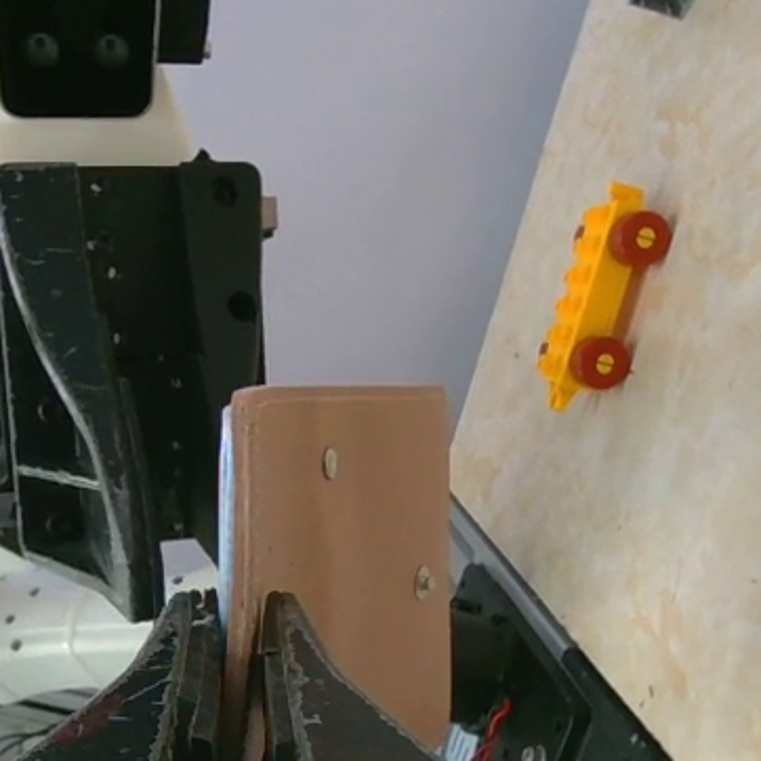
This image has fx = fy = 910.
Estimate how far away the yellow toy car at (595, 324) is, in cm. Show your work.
Real size ≈ 11.3 cm
Edge pixels: (571, 400), (639, 188)
Size in the image = √((639 - 571)² + (400 - 188)²) = 223 px
Distance = focal length · real size / size in the image = 910 · 11.3 / 223 = 46.1 cm
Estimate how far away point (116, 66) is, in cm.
23.9
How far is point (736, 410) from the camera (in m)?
0.363
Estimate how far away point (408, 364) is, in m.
0.777
